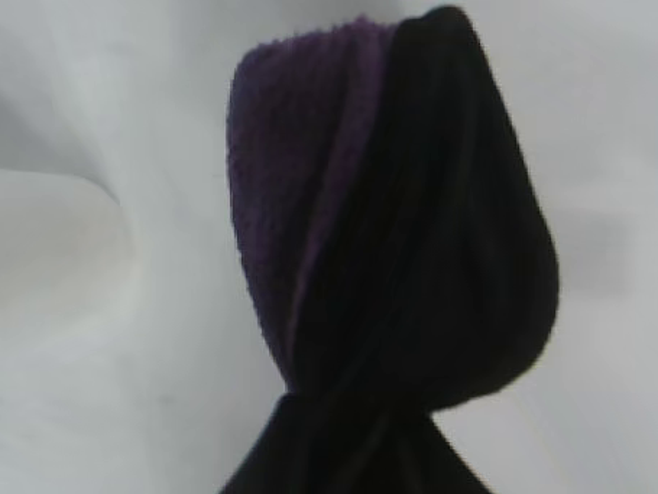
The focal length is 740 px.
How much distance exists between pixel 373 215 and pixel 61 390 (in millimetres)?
208

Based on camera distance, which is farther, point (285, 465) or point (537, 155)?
point (537, 155)

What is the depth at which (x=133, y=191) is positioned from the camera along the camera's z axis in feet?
0.847

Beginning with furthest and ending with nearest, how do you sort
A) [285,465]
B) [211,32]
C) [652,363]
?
[211,32], [652,363], [285,465]

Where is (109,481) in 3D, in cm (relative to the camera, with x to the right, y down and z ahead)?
(-8.1, 8.6, 27.3)

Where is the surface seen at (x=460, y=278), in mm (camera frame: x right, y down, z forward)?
(20, 5, 114)

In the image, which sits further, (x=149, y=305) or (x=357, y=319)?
(x=149, y=305)

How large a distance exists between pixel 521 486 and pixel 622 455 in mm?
30

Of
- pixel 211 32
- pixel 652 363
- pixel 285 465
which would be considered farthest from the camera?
pixel 211 32

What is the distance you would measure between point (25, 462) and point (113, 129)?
0.441ft

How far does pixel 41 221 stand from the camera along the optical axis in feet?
0.724

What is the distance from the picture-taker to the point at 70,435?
27.8 cm

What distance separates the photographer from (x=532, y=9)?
205mm

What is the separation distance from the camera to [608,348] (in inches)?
8.11

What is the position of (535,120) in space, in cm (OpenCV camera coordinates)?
(5.8, -3.5, 20.7)

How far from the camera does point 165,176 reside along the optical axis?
9.97 inches

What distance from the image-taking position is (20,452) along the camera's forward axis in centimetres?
28.8

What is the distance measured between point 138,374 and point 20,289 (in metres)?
0.068

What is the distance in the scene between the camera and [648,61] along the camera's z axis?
196 mm

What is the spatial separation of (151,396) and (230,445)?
35mm

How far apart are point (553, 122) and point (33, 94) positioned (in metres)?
0.181

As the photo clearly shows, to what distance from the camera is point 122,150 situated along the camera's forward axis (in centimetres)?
25.8

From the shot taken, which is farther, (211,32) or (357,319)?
(211,32)
